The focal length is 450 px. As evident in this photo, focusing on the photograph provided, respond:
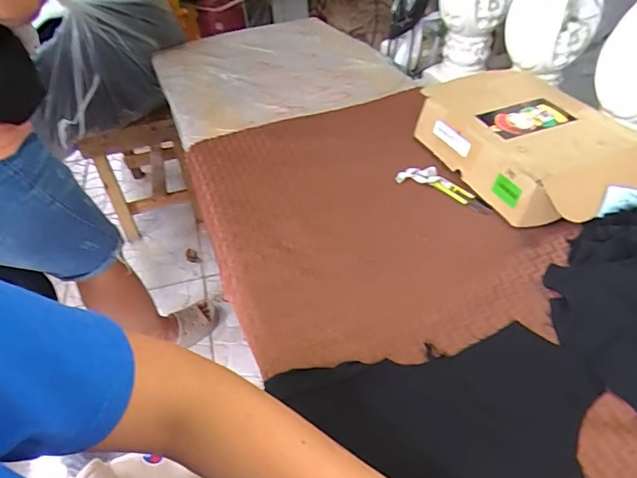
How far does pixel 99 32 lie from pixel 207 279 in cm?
72.6

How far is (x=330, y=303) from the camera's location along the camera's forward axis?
535 millimetres

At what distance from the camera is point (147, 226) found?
1.66 meters

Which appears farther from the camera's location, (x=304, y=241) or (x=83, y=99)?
(x=83, y=99)

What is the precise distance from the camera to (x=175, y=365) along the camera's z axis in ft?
1.09

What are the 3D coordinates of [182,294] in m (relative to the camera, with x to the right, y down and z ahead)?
(-0.424, 0.173, 1.406)

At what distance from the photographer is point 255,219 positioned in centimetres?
64.8

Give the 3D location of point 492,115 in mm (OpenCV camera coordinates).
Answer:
(271, -192, 693)

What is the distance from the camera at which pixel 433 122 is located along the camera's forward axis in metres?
0.73

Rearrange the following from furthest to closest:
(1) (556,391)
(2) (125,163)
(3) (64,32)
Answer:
(2) (125,163)
(3) (64,32)
(1) (556,391)

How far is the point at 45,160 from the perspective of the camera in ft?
2.65

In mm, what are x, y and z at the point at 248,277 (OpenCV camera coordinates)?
(-86, 48, 553)

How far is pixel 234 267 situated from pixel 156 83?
0.77 metres

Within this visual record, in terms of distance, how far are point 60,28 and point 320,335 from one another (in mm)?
985

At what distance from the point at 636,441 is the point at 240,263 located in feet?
1.50

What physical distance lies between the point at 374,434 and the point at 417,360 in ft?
0.30

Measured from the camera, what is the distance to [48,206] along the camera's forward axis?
2.544ft

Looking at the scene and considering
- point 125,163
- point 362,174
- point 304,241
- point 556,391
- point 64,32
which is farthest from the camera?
point 125,163

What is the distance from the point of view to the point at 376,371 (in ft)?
1.53

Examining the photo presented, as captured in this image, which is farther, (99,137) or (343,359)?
(99,137)

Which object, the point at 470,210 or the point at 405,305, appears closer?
the point at 405,305

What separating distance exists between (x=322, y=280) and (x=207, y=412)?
0.869ft

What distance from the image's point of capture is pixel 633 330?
45.9 centimetres
